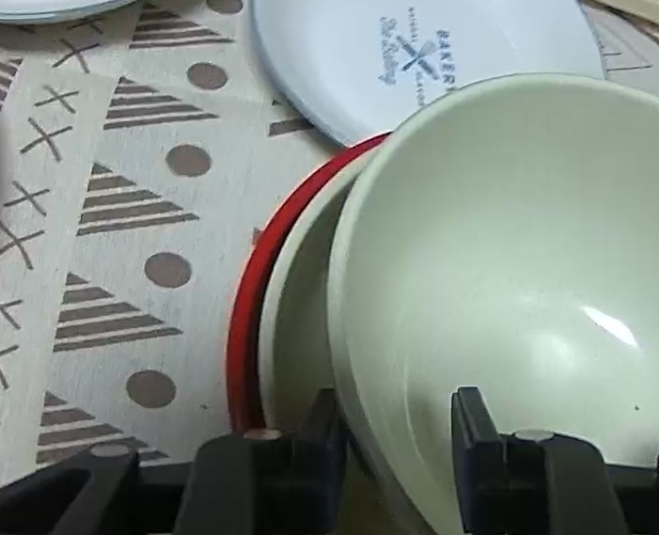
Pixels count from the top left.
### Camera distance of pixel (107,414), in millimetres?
About 235 millimetres from the camera.

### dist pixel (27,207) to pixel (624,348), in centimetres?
About 21.9 centimetres apart.

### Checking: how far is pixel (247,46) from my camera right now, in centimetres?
Approximately 30.6 centimetres.

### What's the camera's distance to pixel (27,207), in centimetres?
The depth is 25.4 centimetres.

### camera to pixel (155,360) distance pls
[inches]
It's 9.7 inches away.

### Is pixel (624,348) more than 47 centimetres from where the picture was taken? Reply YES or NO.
NO

